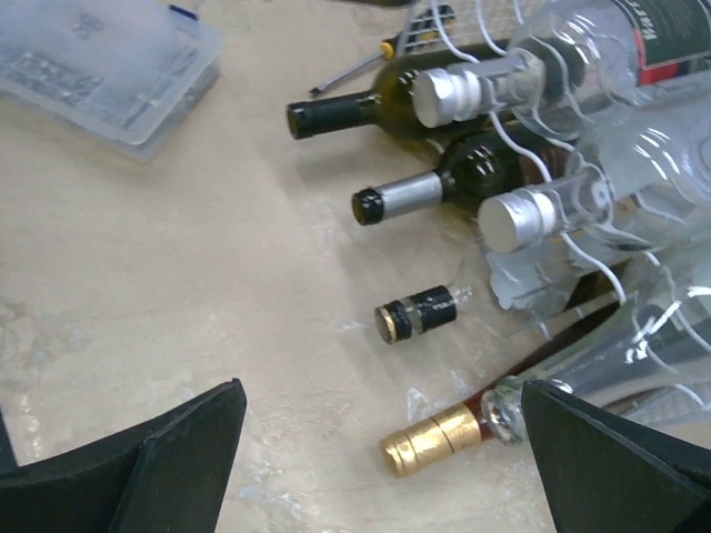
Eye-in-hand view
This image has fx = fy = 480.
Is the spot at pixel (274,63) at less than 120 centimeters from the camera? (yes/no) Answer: yes
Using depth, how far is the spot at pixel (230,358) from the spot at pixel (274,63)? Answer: They're about 29.9 centimeters apart.
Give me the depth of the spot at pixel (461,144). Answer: Somewhere near 40.1 centimeters.
